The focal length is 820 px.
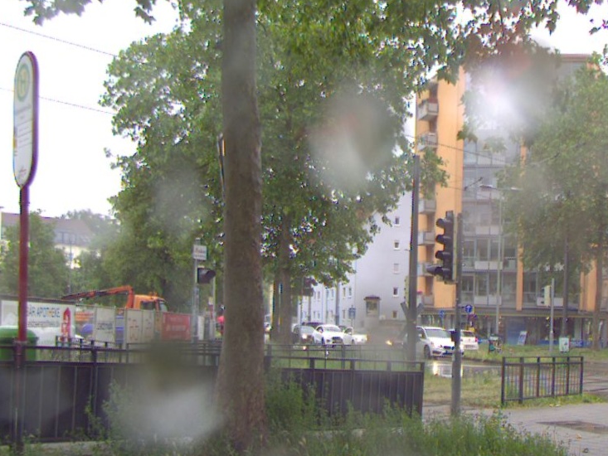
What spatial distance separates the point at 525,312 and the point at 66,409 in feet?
207

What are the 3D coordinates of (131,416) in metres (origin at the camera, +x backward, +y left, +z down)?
(-6.29, 1.33, 1.41)

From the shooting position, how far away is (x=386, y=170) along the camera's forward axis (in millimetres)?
31804

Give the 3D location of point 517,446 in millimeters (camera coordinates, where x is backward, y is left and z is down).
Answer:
(-8414, -2275, 2225)

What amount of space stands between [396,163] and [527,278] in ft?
120

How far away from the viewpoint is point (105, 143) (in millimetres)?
27143

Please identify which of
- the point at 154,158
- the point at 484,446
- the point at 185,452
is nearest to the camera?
the point at 185,452

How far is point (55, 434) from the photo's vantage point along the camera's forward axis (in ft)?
24.7

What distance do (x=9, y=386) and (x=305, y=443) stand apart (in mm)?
2737

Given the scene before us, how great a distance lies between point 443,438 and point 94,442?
158 inches

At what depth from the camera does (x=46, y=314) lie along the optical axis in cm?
2340

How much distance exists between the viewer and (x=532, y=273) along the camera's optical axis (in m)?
65.8

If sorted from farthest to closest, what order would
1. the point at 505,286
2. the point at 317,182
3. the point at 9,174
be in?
the point at 505,286
the point at 317,182
the point at 9,174

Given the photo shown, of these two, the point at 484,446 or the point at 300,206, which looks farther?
the point at 300,206

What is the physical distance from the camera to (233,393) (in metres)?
6.91

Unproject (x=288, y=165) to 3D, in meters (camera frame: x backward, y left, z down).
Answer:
(-26.89, 0.47, -1.91)

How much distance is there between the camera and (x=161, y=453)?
20.8 feet

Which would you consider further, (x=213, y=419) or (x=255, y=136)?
(x=255, y=136)

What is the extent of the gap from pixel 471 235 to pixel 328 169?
42.0 m

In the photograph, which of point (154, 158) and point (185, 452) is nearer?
point (185, 452)

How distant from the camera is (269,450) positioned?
6745mm

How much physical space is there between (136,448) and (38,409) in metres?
1.66

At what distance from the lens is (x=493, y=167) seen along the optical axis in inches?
2225
